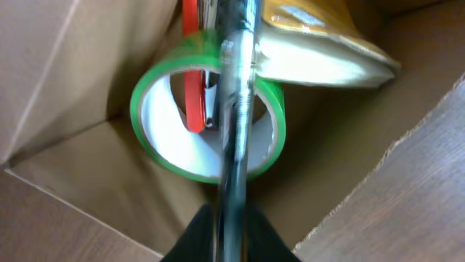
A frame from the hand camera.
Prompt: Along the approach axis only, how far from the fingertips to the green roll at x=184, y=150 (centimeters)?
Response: about 7.4 cm

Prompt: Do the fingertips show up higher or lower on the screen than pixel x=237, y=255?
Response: higher

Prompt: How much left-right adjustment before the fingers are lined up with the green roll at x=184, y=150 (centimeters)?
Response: left 3.4 cm

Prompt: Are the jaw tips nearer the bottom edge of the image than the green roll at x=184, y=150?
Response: yes

